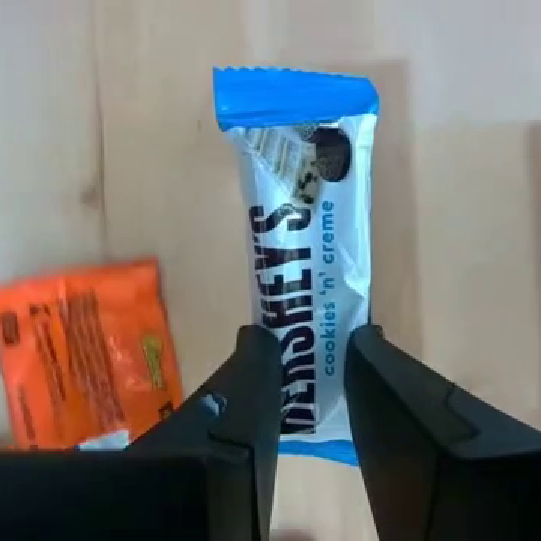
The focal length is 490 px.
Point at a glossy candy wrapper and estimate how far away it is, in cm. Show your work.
Location: (308, 257)
Endpoints: (280, 452), (296, 70)
Size in the image = √((296 − 280)² + (452 − 70)²) = 382 px
True size ≈ 7.8 cm
Distance from the camera = focal length × true size ÷ size in the image = 490 × 7.8 ÷ 382 = 10.0 cm
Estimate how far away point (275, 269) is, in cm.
9.6
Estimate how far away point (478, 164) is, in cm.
13.2
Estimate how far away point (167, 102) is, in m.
0.138
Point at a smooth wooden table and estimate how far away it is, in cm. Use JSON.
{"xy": [504, 286], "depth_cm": 13.3}
